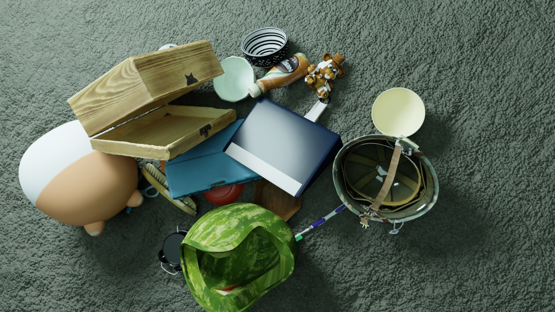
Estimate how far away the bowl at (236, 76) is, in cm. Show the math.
Opposite edges: (234, 56), (234, 102)
Actual span across the line of sight ≈ 12.1 cm
Span in the image = 102 − 56 = 46 px
Focal length ≈ 400 px
Depth = focal length × actual span ÷ span in the image = 400 × 12.1 ÷ 46 = 105.2 cm
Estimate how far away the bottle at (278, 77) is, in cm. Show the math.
Opposite edges: (248, 92), (308, 59)
Actual span across the line of sight ≈ 17.1 cm
Span in the image = √((308 − 248)² + (92 − 59)²) = 68 px
Depth = focal length × actual span ÷ span in the image = 400 × 17.1 ÷ 68 = 100.6 cm
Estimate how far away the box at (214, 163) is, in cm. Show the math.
Opposite edges: (170, 196), (253, 171)
Actual span across the line of sight ≈ 21.6 cm
Span in the image = √((253 − 170)² + (196 − 171)²) = 87 px
Depth = focal length × actual span ÷ span in the image = 400 × 21.6 ÷ 87 = 99.3 cm
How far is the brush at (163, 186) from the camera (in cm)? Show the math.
Opposite edges: (142, 166), (196, 213)
Actual span across the line of sight ≈ 18.9 cm
Span in the image = √((196 − 142)² + (213 − 166)²) = 72 px
Depth = focal length × actual span ÷ span in the image = 400 × 18.9 ÷ 72 = 105.0 cm
